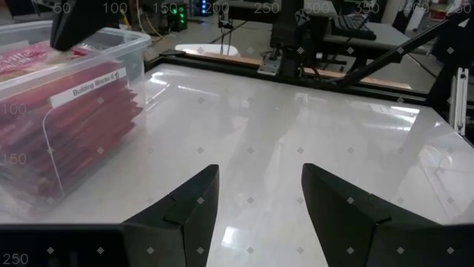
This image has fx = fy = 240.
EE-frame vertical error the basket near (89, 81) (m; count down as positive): -0.02
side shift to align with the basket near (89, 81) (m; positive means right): -0.18
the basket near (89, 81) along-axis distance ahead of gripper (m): 0.17
